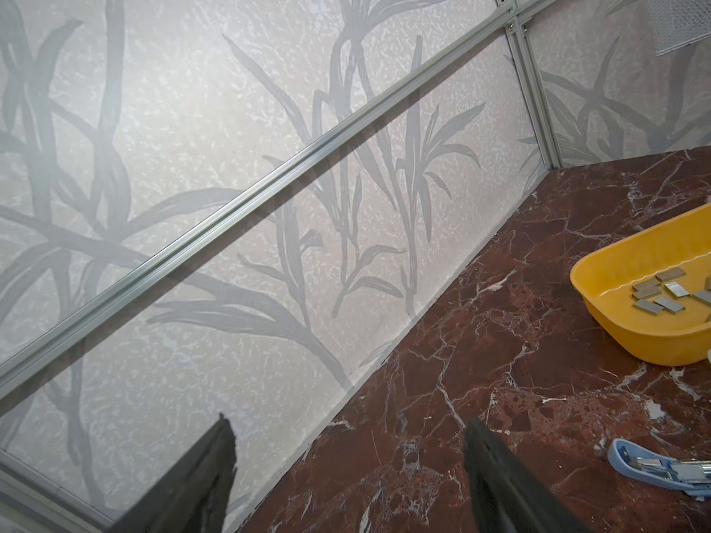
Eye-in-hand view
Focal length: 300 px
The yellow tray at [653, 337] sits three hundred twenty millimetres from the camera.
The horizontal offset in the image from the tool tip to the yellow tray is three hundred thirty millimetres right.
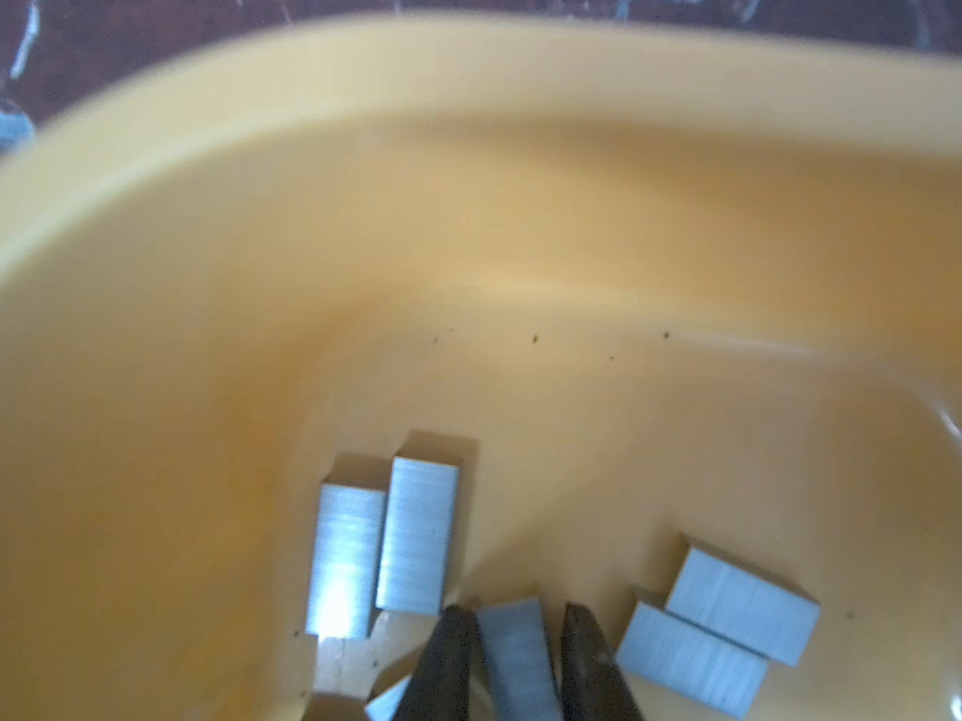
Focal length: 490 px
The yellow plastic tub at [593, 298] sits ninety-three millimetres from the camera.
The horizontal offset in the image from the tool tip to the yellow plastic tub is seventeen millimetres right.
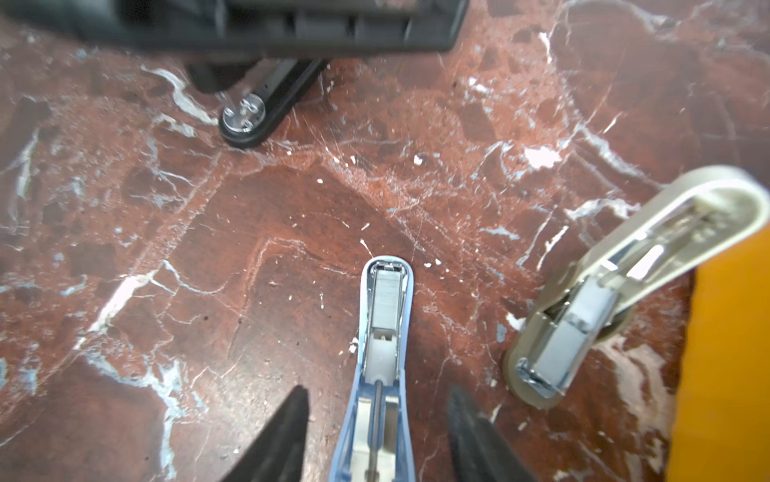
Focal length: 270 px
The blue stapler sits one hundred one millimetres from the camera.
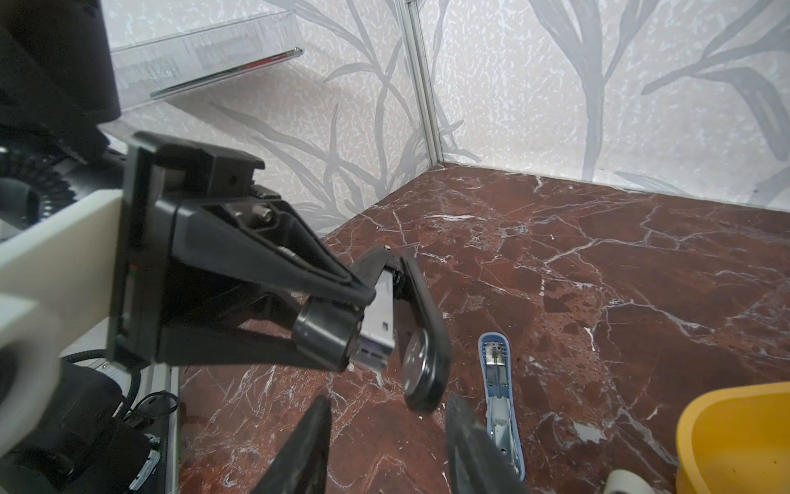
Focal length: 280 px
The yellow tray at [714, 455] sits one hundred eighty millimetres from the camera.
